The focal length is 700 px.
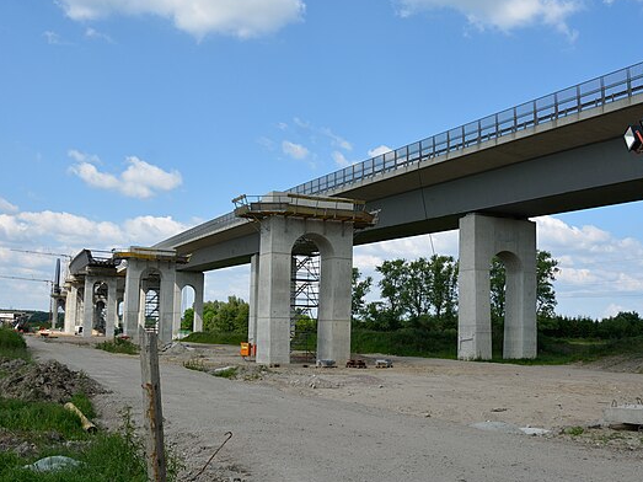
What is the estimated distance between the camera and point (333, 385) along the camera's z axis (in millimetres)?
24315

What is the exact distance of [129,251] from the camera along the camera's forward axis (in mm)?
63582

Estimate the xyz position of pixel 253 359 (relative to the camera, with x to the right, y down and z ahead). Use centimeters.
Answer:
(-383, 675, 4020)

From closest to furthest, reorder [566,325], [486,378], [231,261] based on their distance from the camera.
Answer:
[486,378] < [566,325] < [231,261]

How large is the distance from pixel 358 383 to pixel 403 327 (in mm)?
43214

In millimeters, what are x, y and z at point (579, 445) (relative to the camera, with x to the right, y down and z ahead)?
(4358, 3454, 11727)

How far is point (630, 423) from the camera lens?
13.1 m

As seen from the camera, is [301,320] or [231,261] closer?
[301,320]

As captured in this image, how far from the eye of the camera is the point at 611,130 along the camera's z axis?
28695 mm

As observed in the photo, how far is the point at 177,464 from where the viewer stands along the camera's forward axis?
9140 mm

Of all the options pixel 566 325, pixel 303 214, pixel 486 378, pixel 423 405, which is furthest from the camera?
pixel 566 325

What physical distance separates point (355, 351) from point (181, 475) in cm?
4512

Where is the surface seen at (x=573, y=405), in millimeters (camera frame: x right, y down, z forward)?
(6589, 4290, 18159)

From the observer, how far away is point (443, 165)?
36.3 meters

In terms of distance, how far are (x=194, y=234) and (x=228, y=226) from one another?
10407 millimetres

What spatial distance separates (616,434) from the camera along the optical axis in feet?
41.4

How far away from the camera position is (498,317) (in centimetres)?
5906

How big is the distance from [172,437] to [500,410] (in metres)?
8.57

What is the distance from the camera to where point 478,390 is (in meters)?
22.4

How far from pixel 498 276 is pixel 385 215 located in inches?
969

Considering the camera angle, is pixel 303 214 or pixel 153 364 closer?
pixel 153 364

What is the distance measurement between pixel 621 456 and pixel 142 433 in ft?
25.5

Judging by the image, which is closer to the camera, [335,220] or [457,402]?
[457,402]
